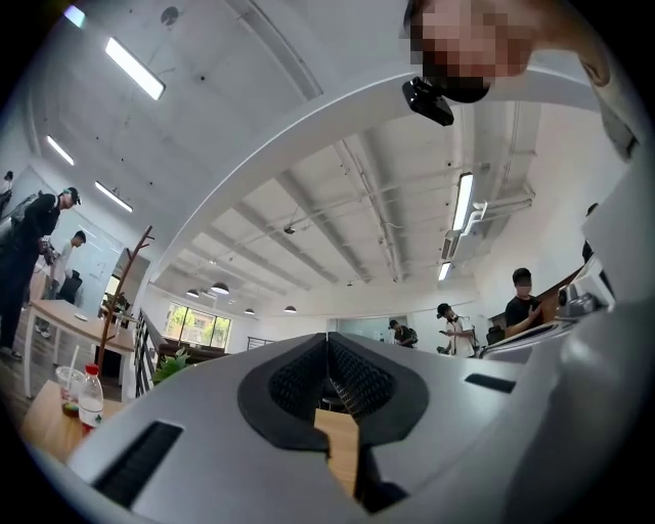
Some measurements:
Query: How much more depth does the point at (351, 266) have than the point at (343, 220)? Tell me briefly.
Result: Estimated 5.0 feet.
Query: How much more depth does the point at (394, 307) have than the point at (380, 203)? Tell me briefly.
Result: Estimated 9.4 feet.
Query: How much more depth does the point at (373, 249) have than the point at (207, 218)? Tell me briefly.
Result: Estimated 10.1 feet.
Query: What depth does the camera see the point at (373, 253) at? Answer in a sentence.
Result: The depth is 15.3 feet.
